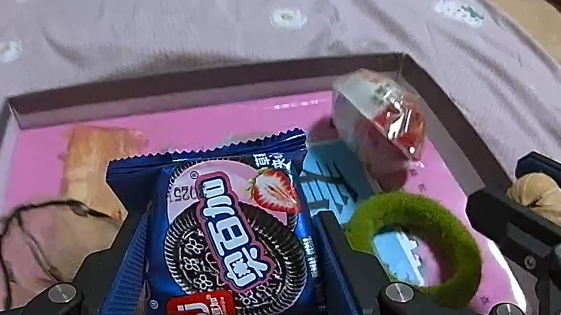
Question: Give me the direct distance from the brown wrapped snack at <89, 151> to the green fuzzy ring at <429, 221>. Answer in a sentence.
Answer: The actual distance between the brown wrapped snack at <89, 151> and the green fuzzy ring at <429, 221> is close to 19.5 cm.

